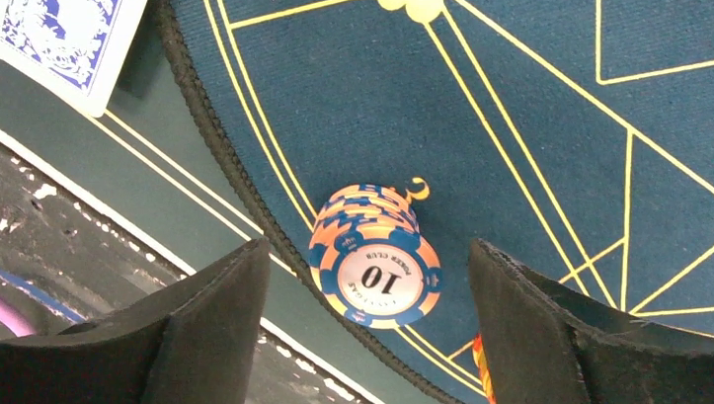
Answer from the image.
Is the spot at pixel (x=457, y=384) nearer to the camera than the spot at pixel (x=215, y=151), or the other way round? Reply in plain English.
That would be the spot at pixel (x=215, y=151).

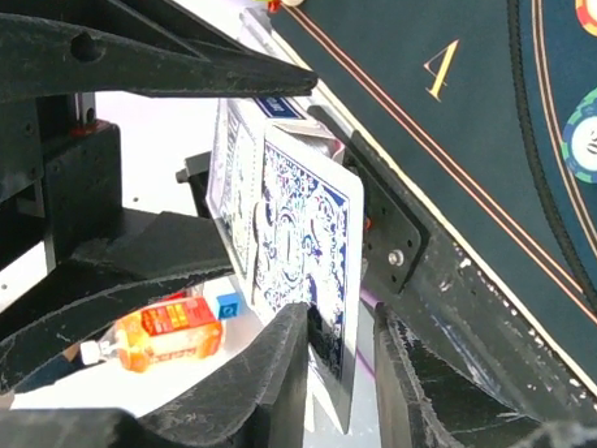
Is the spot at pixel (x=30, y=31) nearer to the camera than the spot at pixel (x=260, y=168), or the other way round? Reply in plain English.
That would be the spot at pixel (x=30, y=31).

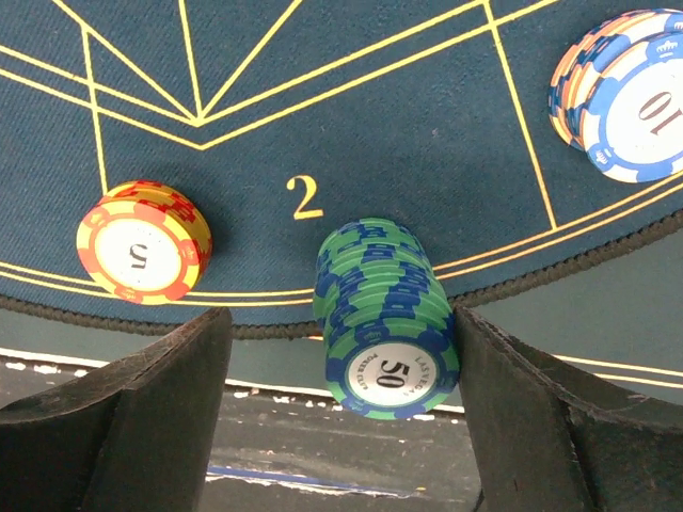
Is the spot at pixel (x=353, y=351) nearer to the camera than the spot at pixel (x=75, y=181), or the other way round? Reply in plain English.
That would be the spot at pixel (x=353, y=351).

